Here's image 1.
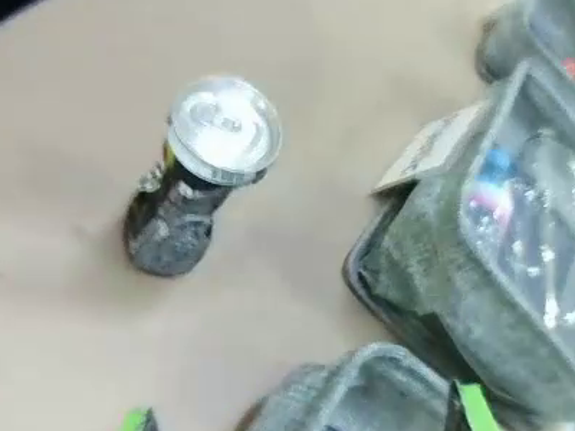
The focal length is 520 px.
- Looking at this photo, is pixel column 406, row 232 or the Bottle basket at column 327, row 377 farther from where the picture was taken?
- pixel column 406, row 232
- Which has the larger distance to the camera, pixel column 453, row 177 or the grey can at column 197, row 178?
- pixel column 453, row 177
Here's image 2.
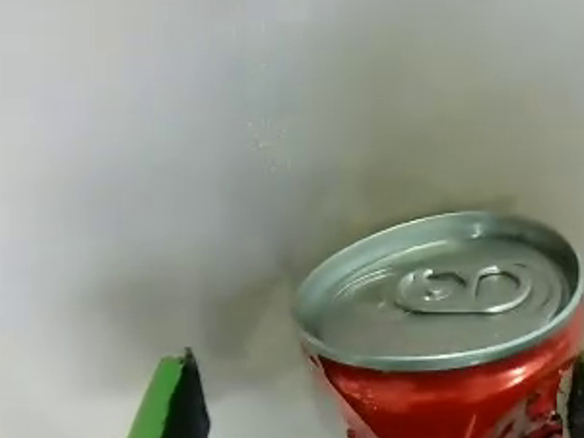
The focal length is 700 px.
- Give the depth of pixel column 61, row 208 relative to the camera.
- 15.2 cm
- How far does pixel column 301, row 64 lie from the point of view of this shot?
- 13.5 cm
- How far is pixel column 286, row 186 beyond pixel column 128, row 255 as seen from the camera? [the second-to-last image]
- 7.3 cm
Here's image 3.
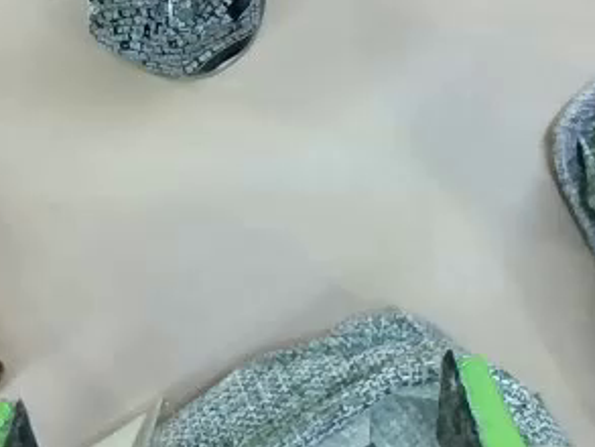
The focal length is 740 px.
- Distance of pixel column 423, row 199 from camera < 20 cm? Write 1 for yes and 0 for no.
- 0
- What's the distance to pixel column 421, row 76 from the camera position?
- 24.6 cm
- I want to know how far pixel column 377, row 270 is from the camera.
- 24.3 cm
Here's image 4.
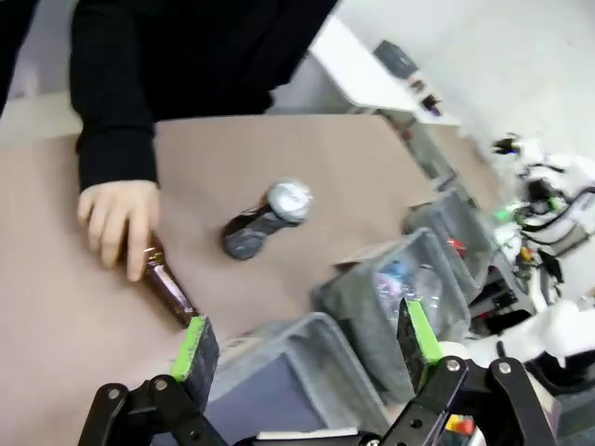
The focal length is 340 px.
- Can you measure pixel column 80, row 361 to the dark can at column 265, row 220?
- 25.9 cm
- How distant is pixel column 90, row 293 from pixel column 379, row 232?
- 55.8 cm
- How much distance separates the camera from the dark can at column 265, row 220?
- 38.6 cm
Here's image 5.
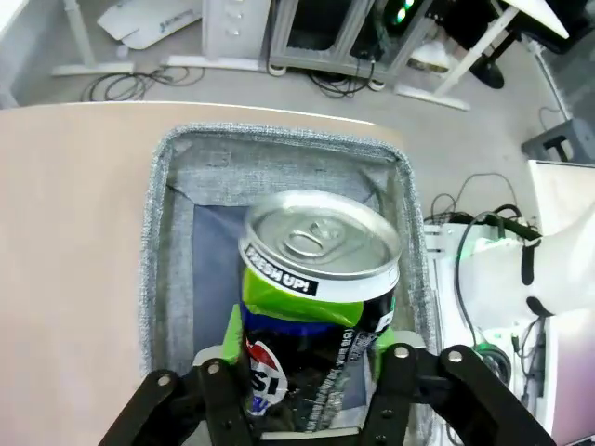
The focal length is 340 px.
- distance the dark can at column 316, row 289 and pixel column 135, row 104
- 34.7 cm
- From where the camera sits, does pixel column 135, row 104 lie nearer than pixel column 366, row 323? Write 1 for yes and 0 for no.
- 0
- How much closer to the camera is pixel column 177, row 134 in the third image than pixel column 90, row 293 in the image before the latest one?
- 6.1 cm
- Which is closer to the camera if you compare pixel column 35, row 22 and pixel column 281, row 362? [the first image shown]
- pixel column 281, row 362
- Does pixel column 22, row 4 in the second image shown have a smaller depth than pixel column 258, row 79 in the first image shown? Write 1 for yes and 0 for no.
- 1
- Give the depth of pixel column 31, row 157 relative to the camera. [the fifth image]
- 28.8 cm
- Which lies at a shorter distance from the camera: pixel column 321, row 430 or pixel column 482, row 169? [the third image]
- pixel column 321, row 430
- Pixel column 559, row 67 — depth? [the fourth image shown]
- 225.0 cm
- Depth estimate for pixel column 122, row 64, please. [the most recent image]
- 123.6 cm
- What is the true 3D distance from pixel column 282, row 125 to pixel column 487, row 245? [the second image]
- 4.8 cm
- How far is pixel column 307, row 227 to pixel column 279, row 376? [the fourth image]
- 26.0 cm
